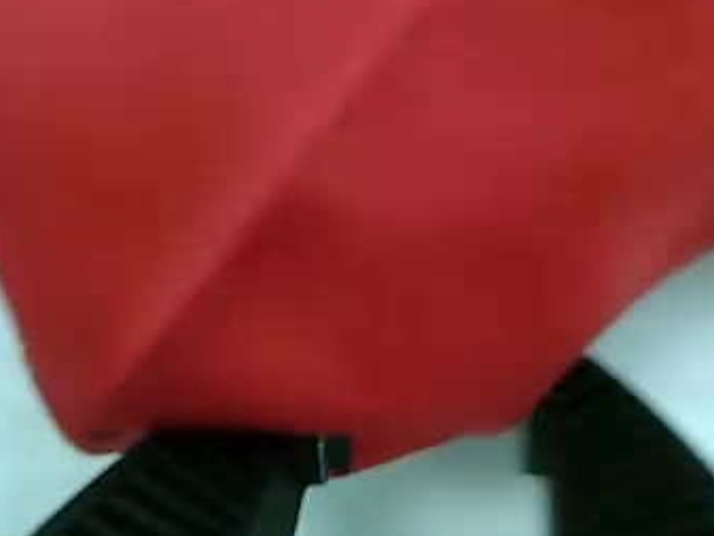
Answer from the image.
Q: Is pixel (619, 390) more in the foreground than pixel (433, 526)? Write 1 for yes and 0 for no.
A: 1
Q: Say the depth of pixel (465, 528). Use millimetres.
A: I'd estimate 134 mm.
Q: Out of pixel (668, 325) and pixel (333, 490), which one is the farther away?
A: Pixel (333, 490) is further away.
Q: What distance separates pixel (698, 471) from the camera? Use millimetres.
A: I'd say 99 mm.
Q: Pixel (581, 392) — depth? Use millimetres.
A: Depth: 113 mm.
